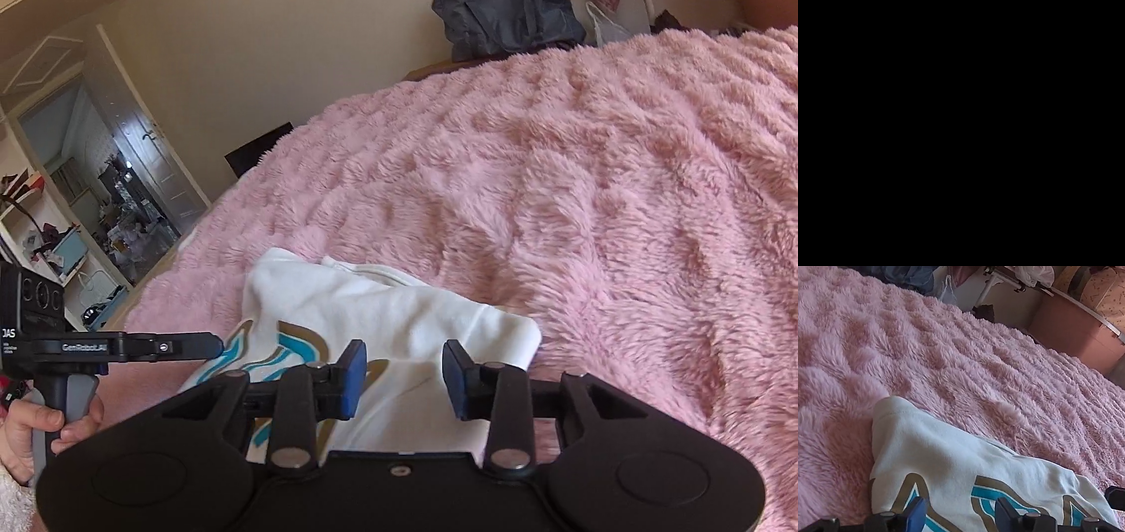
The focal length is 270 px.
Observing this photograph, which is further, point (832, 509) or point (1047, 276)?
point (1047, 276)

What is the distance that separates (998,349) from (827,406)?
46.3cm

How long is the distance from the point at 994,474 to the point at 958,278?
1.496 meters

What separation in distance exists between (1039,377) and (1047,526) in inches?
20.41

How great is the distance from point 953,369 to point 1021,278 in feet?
3.618

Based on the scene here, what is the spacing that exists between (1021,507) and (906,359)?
248mm

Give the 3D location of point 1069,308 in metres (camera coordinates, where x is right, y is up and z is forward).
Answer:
(0.629, 0.550, 1.419)

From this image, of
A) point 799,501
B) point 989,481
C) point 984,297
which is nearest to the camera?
point 799,501

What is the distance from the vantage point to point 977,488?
213mm

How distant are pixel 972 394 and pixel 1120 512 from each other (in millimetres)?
300

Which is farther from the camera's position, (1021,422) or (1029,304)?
(1029,304)

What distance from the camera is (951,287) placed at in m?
1.474

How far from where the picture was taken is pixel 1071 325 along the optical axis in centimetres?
141.0

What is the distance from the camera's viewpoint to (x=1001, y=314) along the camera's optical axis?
166.3cm

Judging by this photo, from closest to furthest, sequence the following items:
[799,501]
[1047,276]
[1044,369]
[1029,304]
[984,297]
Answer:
[799,501] → [1044,369] → [1047,276] → [984,297] → [1029,304]

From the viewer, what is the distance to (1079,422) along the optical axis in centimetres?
49.0

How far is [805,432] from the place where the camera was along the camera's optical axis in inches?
7.50

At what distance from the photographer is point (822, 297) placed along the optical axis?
0.407 m

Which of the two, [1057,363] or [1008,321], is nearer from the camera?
[1057,363]

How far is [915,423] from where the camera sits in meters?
0.225

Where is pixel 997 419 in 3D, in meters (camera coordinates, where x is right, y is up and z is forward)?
(0.047, -0.027, 0.350)

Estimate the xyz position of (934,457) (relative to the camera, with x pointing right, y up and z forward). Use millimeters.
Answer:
(-22, -47, 212)

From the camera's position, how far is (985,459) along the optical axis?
245 mm
